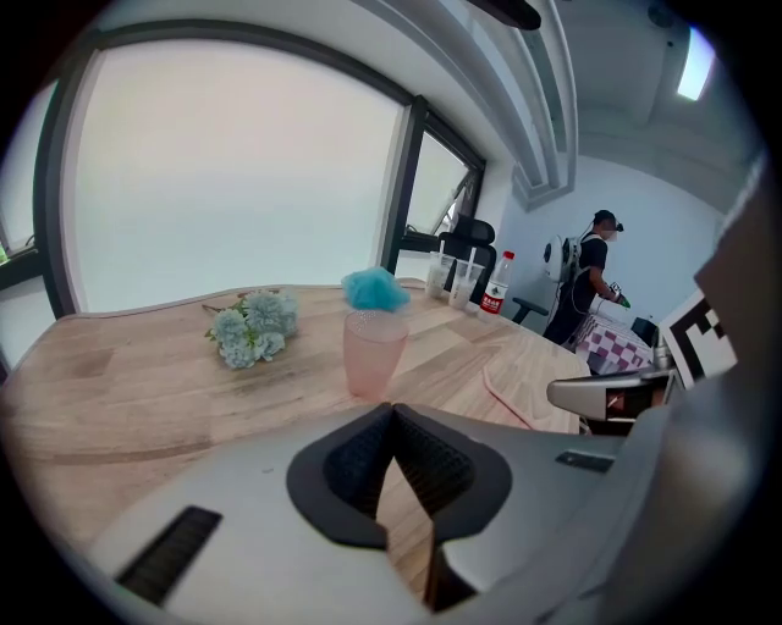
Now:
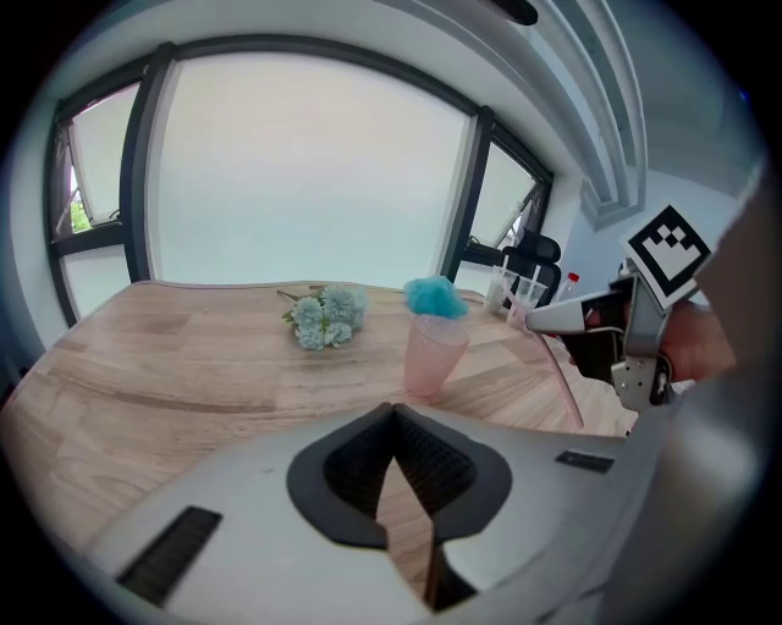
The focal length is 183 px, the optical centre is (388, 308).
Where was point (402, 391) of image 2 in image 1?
[347, 397]
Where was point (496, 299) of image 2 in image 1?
[437, 284]
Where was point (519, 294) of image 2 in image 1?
[458, 277]
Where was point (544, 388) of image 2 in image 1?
[494, 364]
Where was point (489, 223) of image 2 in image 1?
[424, 212]
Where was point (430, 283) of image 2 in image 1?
[369, 276]
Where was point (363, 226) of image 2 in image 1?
[294, 222]
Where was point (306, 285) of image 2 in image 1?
[234, 293]
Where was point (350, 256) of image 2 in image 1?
[283, 257]
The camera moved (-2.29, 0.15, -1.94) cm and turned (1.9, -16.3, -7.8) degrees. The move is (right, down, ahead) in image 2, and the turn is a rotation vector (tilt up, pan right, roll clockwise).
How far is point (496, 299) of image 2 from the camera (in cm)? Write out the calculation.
Match in image 1: (437, 284)
Lens distortion: too large to triangulate
Depth by eye: about 57.8 cm
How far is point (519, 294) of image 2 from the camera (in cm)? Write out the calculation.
Match in image 1: (458, 277)
Lens distortion: too large to triangulate
Depth by eye: about 49.6 cm
